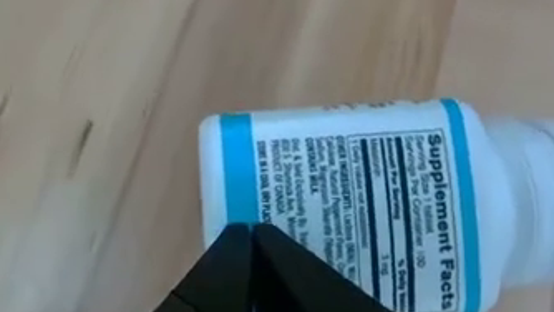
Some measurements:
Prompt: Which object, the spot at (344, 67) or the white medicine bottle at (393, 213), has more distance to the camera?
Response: The spot at (344, 67)

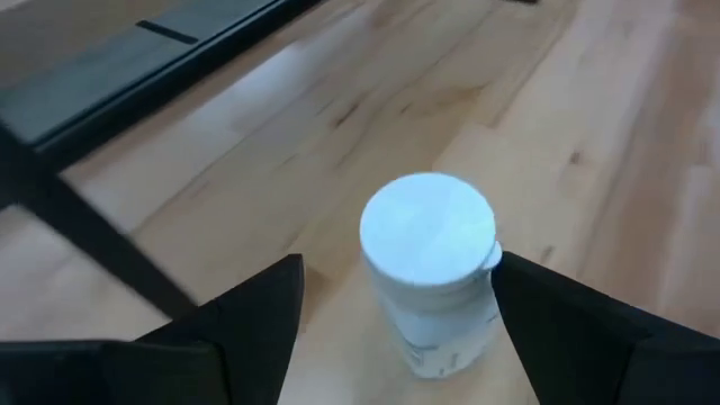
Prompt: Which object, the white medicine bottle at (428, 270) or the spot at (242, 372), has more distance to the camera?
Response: The white medicine bottle at (428, 270)

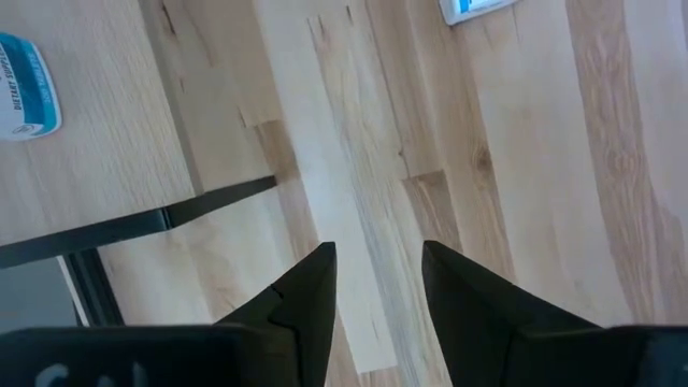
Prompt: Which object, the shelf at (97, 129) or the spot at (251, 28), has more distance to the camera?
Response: The spot at (251, 28)

